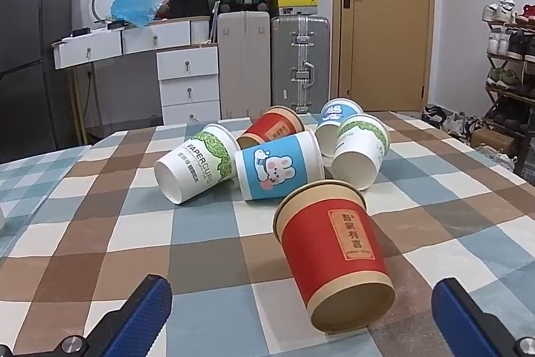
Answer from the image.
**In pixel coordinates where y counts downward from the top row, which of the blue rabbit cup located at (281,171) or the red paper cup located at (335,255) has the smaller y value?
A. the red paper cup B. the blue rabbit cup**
B

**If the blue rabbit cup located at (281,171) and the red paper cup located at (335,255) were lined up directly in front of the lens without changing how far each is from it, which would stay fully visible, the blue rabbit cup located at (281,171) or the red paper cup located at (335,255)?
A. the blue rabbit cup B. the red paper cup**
B

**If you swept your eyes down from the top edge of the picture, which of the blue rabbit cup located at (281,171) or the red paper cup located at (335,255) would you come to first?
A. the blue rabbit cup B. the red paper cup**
A

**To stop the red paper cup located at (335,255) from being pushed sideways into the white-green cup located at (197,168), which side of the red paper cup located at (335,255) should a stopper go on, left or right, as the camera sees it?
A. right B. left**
B

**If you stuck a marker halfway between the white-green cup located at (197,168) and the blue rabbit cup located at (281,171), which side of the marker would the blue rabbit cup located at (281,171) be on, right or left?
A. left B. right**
B

